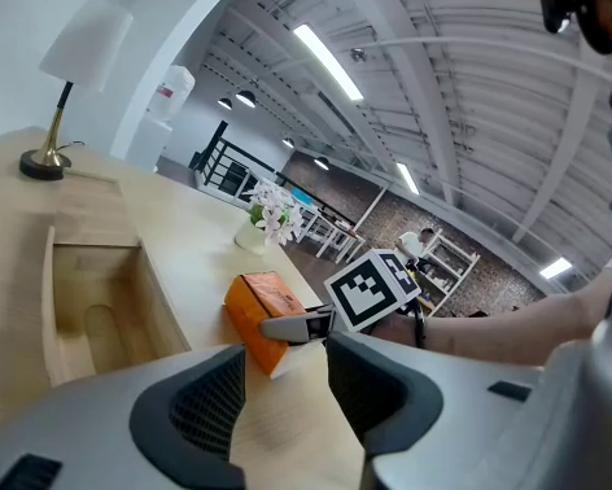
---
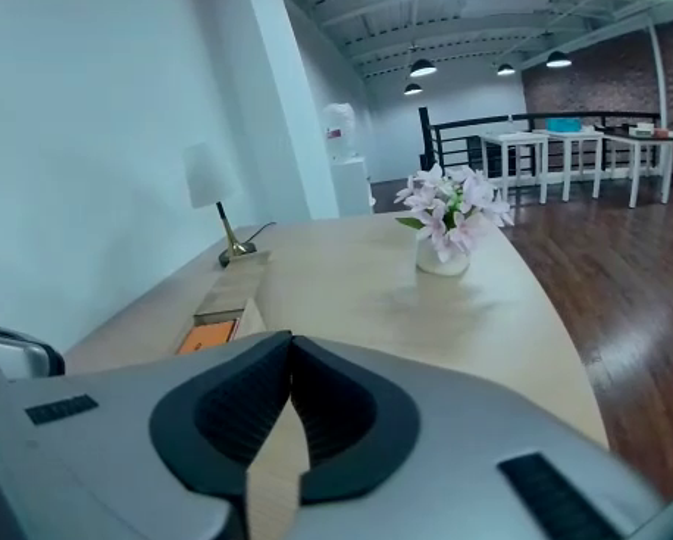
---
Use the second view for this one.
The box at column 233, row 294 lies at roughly 0.4 meters from the camera.
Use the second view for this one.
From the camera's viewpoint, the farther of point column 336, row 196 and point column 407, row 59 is point column 407, row 59.
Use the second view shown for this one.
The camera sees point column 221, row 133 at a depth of 0.8 meters.
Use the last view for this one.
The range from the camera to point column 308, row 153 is 1.2 meters.
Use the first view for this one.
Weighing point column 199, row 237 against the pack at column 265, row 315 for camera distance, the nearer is the pack at column 265, row 315.
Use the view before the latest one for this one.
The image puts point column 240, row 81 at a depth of 4.0 meters.
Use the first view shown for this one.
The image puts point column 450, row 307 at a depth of 3.6 meters.
